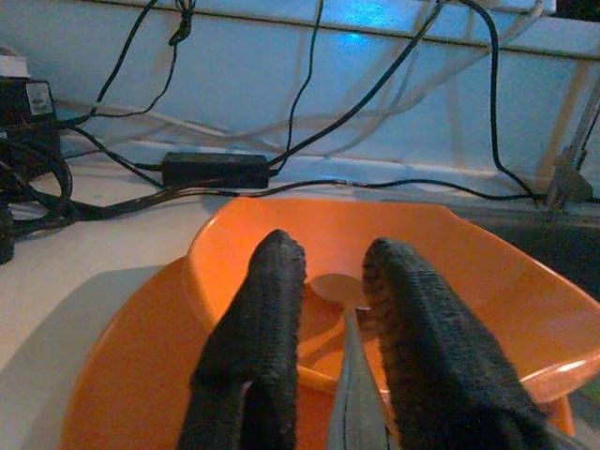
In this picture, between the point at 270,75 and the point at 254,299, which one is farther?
the point at 270,75

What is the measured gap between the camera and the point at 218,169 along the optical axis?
46.7 centimetres

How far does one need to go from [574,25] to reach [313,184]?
1.196 feet

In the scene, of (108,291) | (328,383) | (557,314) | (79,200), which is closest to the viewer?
(328,383)

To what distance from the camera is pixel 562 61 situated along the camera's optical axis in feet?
1.588

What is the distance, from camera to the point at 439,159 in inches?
21.24

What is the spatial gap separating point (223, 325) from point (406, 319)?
1.31 inches

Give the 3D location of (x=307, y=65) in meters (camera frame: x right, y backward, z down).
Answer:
(0.007, -0.466, -0.197)

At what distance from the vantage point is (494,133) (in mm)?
447

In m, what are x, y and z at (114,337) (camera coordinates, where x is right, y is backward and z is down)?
(-0.093, -0.190, 0.057)

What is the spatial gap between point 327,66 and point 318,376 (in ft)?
1.415

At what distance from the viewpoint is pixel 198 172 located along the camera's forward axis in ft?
1.521

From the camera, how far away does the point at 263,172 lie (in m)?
0.485

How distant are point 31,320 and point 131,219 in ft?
0.509

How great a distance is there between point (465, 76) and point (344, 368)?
498 mm

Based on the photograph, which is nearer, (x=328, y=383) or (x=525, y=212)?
(x=328, y=383)

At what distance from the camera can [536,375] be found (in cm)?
13.0

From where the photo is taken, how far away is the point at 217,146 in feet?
1.659

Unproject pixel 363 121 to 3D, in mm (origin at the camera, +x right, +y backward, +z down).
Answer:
(83, -508, -138)

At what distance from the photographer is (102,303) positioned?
24.7 cm

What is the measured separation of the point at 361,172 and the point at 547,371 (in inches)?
16.42

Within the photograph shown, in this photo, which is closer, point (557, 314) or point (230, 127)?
point (557, 314)

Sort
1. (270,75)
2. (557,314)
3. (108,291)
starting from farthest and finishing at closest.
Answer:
(270,75)
(108,291)
(557,314)
